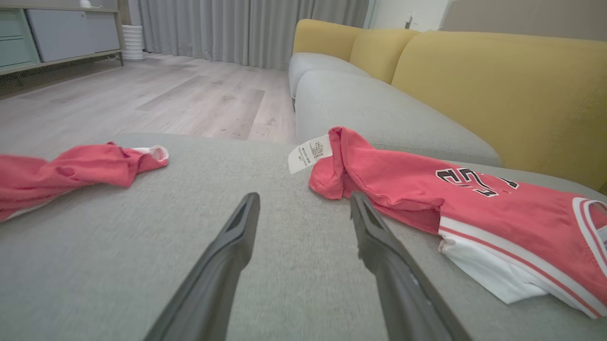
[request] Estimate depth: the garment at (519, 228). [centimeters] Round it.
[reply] 20
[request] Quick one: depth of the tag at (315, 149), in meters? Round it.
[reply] 0.26
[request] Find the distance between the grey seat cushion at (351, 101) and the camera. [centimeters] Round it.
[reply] 79
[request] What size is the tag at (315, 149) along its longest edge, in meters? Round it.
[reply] 0.05
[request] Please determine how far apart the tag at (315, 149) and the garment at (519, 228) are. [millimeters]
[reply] 208
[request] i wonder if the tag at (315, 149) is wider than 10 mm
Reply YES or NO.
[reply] YES
